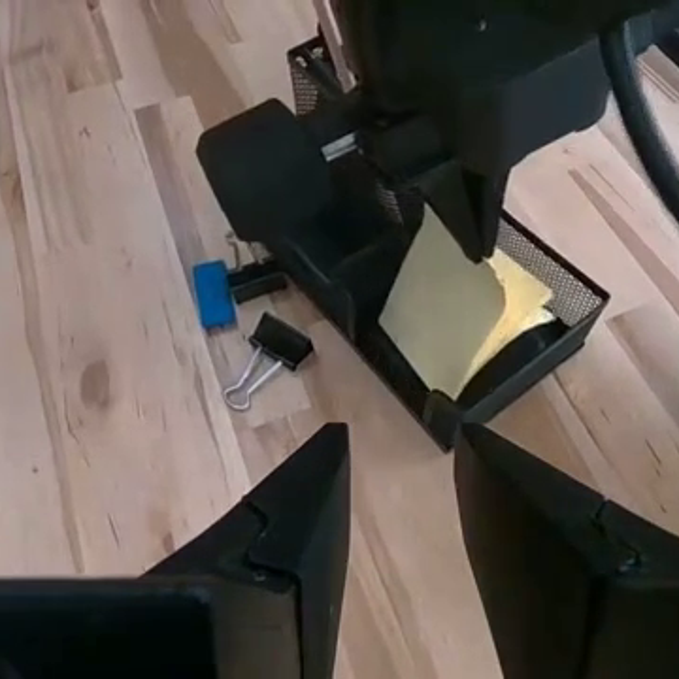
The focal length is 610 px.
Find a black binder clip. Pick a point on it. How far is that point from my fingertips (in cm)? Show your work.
Where the fingertips would meet: at (410, 446), depth: about 10.9 cm
Black binder clip: at (280, 342), depth: about 34.3 cm
Forward = object depth - fingertip depth = 34.3 - 10.9 = 23.4 cm
Right of the fingertips: about -5.0 cm
Down from the fingertips: about -1.8 cm
Straight-line distance = sqrt(forward^2 + right^2 + down^2) = sqrt(23.4^2 + (-5.0)^2 + (-1.8)^2) = 24.0 cm
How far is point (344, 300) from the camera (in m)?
0.323
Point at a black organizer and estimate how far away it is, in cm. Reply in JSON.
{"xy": [368, 229], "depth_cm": 35.9}
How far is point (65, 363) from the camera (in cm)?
35.0
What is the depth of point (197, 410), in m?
0.334
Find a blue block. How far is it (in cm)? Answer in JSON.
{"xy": [214, 295], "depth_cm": 36.4}
